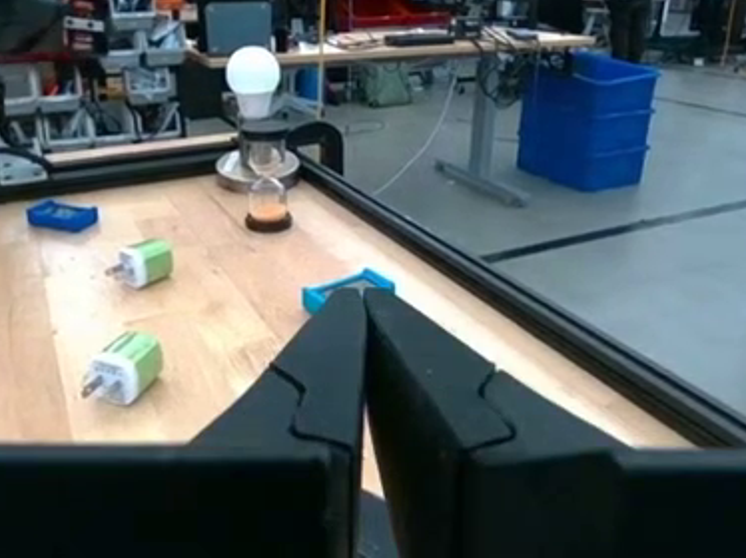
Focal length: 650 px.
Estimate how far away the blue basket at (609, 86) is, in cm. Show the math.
Real span ~ 53.7 cm
Opposite edges: (539, 72), (650, 97)
Apparent span = sqrt((650 - 539)**2 + (97 - 72)**2) = 114 px
Depth = focal length * real span / apparent span = 650 * 53.7 / 114 = 306.2 cm
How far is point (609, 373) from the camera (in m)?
0.390
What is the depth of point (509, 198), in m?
3.093
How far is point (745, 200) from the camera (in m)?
3.061
